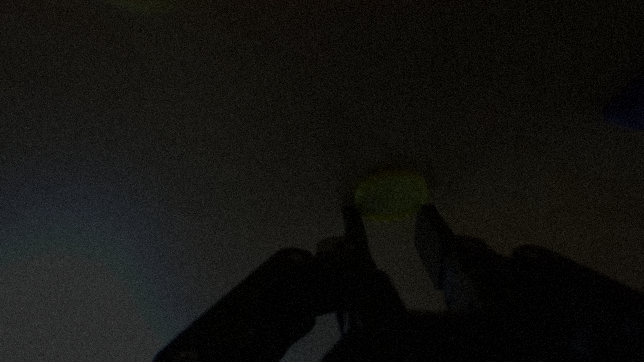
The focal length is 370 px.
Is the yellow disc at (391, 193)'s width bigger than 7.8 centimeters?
no
